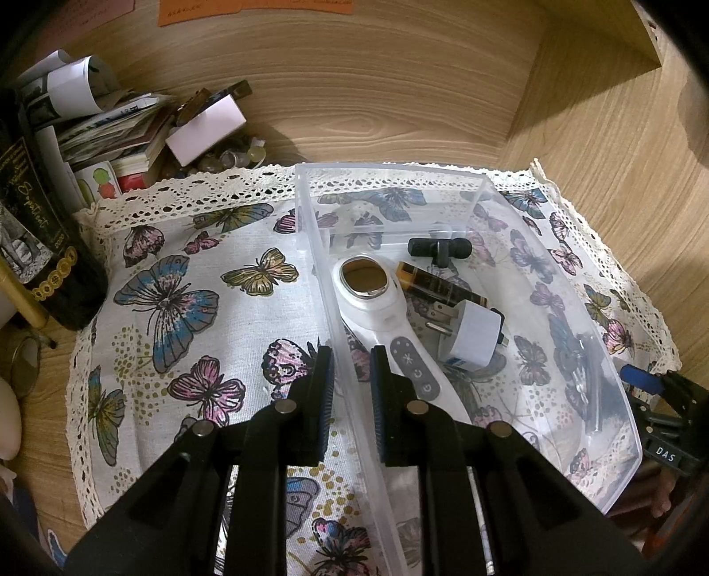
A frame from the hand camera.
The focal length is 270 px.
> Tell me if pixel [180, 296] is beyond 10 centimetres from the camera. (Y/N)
Y
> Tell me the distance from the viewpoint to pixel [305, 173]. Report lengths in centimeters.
16 centimetres
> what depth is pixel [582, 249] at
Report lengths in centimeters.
30 centimetres
